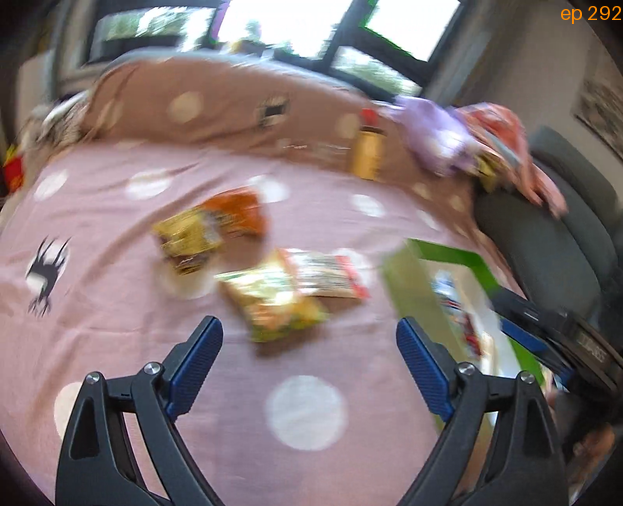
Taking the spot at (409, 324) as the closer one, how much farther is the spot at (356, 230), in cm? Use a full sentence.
The offset in depth of the spot at (356, 230) relative to the spot at (409, 324) is 29.9 centimetres.
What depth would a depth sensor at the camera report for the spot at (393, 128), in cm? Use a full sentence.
In camera coordinates, the spot at (393, 128) has a depth of 59.6 centimetres.
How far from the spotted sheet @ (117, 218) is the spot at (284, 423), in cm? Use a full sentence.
The vector from the spot at (284, 423) to the spotted sheet @ (117, 218) has a length of 31.2 centimetres.
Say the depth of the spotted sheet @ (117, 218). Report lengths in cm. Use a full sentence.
From the look of it, the spotted sheet @ (117, 218) is 23.6 centimetres from the camera.
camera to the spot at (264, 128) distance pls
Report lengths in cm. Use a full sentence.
The distance from the camera to the spot at (264, 128) comes out to 50.7 centimetres.
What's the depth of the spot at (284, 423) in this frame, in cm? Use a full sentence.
Seen from the camera, the spot at (284, 423) lies at a depth of 16.9 centimetres.
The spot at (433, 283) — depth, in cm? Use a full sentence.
The camera is separated from the spot at (433, 283) by 25.6 centimetres.
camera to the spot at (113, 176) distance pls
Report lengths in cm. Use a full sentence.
The distance between the lens and the spot at (113, 176) is 27.7 centimetres.
